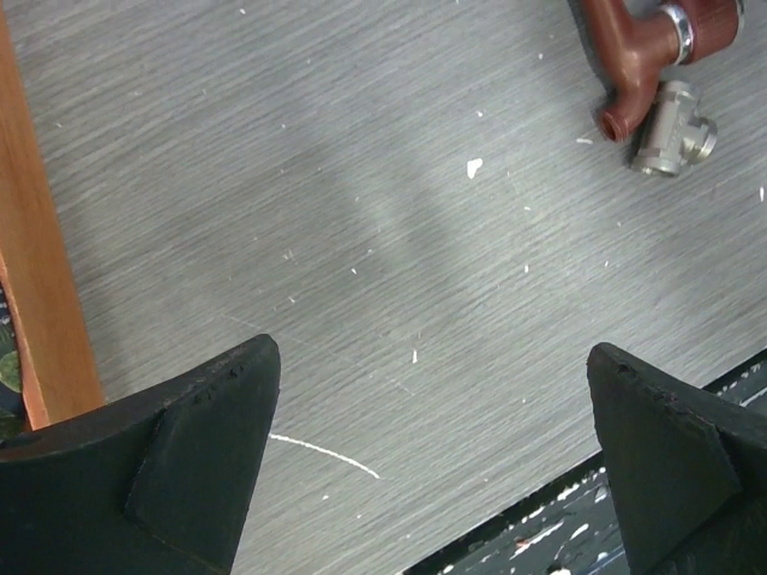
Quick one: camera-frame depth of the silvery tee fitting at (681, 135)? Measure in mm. 269 mm
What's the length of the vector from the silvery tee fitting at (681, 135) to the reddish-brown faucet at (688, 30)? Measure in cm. 5.0 cm
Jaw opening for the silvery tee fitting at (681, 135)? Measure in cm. 3.8 cm
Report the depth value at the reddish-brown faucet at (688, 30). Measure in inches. 10.1 in
